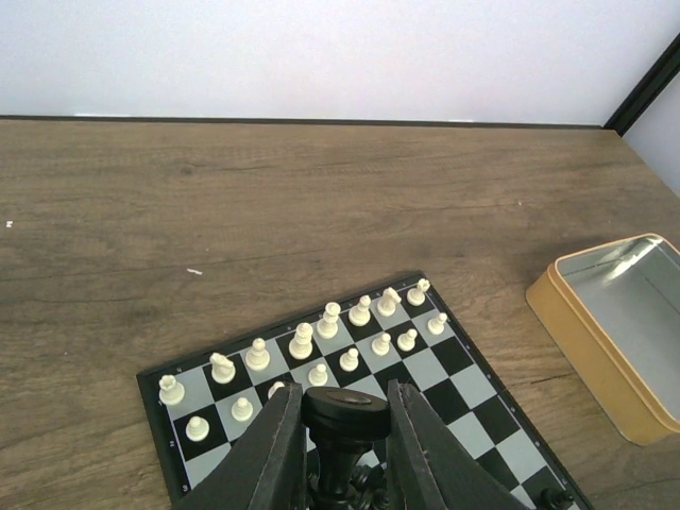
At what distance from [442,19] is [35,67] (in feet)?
1.639

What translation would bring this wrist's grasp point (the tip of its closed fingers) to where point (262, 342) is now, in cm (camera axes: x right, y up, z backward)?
(-6.3, -3.0, -22.6)

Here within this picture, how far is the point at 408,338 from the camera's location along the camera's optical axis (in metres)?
0.368

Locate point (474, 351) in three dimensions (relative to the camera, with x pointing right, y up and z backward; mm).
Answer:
(122, -87, -390)

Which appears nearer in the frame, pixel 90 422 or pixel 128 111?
pixel 90 422

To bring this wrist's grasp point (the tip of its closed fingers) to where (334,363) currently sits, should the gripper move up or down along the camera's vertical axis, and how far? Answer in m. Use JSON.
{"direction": "down", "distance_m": 0.055}

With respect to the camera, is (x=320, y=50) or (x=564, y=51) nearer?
(x=320, y=50)

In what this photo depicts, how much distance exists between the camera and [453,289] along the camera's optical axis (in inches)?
17.79

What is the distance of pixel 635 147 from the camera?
765 mm

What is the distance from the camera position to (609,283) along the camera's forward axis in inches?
19.80

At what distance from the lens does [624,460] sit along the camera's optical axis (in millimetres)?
369

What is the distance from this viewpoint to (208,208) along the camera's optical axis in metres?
0.455

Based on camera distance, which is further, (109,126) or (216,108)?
(216,108)

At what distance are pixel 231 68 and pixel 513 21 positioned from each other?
393 mm

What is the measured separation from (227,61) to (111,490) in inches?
18.63

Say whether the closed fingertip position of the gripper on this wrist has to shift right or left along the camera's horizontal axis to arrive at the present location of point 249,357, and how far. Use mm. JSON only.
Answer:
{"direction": "left", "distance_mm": 77}

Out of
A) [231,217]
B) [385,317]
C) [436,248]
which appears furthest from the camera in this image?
[436,248]

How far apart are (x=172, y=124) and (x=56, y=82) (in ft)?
0.443

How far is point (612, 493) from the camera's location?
35.0cm

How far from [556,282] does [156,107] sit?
0.529 meters

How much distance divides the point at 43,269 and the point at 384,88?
483 mm

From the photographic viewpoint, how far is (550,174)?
2.035 ft

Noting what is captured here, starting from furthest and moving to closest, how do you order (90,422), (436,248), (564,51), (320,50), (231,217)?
(564,51)
(320,50)
(436,248)
(231,217)
(90,422)

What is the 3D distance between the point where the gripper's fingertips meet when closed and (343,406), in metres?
0.009

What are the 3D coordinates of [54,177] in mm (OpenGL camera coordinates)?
(-309, 86, -440)

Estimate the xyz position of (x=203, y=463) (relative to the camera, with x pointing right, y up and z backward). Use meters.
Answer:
(-0.099, -0.145, -0.291)

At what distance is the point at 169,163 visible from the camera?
0.486 meters
